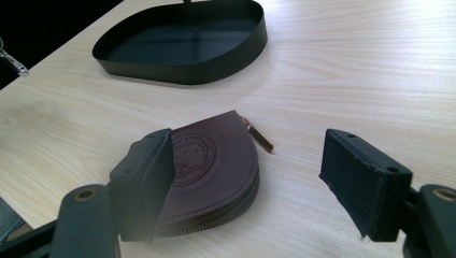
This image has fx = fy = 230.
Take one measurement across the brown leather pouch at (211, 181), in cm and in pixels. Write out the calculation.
True size ≈ 9.1 cm
Edge pixels: (203, 229), (223, 114)
Size in the image = √((223 − 203)² + (229 − 114)²) = 117 px
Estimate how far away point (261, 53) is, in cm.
28.5
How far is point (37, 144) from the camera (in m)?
0.298
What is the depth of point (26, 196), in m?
0.240
